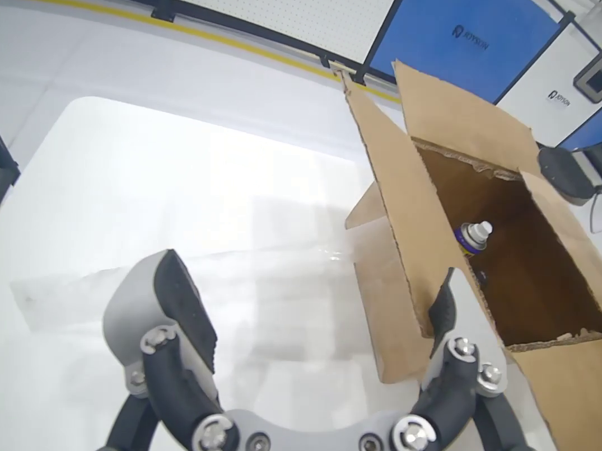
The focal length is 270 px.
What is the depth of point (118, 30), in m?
1.406
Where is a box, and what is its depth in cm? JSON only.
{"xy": [578, 365], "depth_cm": 19.6}
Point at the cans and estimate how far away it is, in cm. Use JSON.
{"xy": [474, 236], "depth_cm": 34.0}
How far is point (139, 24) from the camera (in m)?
1.506
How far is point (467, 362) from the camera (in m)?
0.079
